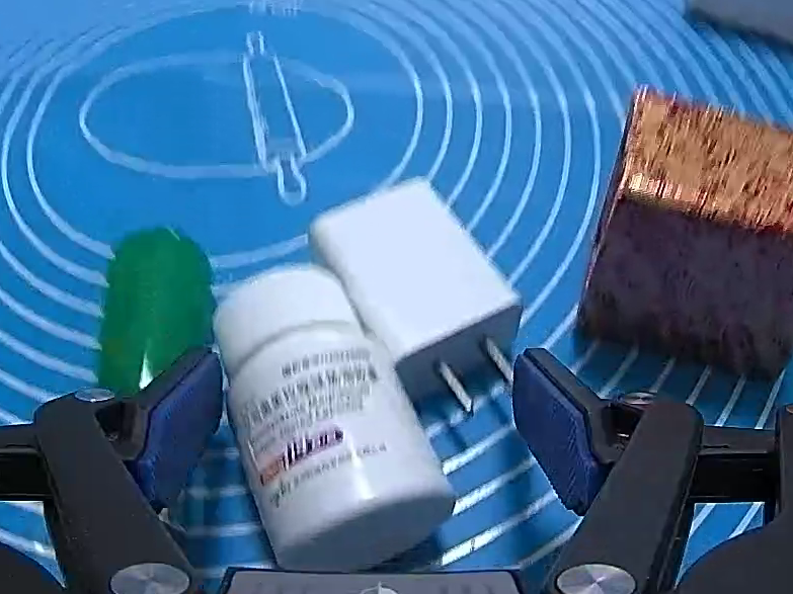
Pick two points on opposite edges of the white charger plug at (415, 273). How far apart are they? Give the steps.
Real size ≈ 5.2 cm
Edge pixels: (364, 196), (479, 369)
Size in pixels = √((479 − 364)² + (369 − 196)²) = 208 px
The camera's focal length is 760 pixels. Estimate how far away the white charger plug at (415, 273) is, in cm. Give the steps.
Distance = focal length × real size / size in pixels = 760 × 5.2 / 208 = 19.0 cm
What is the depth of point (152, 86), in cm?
26.2
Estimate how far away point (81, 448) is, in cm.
8.1
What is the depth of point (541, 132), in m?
0.242
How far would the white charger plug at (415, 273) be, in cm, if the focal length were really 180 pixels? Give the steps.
Distance = focal length × real size / size in pixels = 180 × 5.2 / 208 = 4.5 cm
